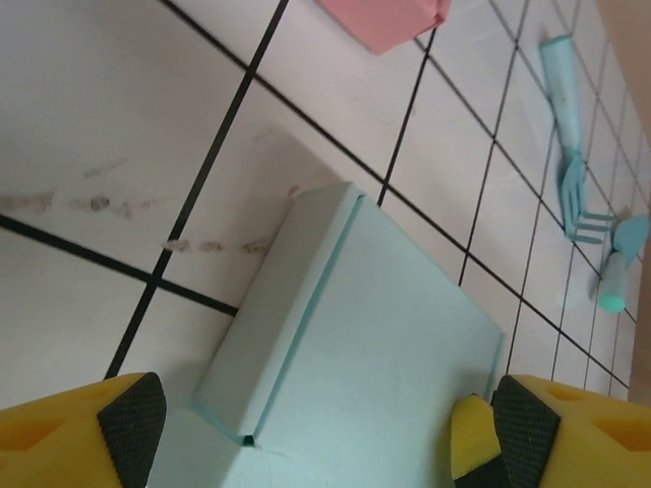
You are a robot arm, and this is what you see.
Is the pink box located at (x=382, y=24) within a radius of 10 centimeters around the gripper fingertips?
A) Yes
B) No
B
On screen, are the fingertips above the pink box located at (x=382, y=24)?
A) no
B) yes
A
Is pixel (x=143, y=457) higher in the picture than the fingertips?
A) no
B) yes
A
